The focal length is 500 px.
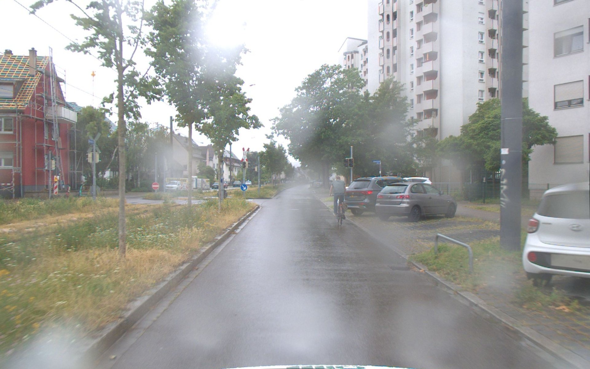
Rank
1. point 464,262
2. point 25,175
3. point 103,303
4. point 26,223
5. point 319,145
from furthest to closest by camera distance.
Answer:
point 319,145 > point 25,175 > point 26,223 > point 464,262 > point 103,303

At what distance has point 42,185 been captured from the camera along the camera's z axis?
44.1m

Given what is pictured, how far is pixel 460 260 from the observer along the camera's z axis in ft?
29.7

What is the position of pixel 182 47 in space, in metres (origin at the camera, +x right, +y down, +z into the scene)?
(-1.90, -2.08, 8.06)

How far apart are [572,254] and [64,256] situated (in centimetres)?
769

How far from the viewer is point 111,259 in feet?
25.1

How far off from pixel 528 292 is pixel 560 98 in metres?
24.5

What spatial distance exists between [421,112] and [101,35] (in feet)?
238

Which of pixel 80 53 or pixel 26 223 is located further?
pixel 26 223

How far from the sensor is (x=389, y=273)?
849 cm

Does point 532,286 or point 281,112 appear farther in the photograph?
point 281,112

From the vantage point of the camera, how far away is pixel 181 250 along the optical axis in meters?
8.87

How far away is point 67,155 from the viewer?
5035 cm

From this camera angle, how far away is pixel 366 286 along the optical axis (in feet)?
24.4

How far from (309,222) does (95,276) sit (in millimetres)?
12462

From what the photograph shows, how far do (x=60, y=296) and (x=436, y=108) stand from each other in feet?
235

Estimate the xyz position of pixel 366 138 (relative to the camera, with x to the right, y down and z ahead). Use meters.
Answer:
(7.94, -4.85, 58.76)

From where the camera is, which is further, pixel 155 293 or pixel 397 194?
pixel 397 194

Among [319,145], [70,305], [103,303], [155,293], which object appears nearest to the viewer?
[70,305]

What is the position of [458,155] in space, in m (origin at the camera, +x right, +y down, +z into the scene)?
(10.18, -1.58, 31.75)

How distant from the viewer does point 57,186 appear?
40.8 metres

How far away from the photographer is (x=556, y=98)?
27.4 m

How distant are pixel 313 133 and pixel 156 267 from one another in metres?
51.4
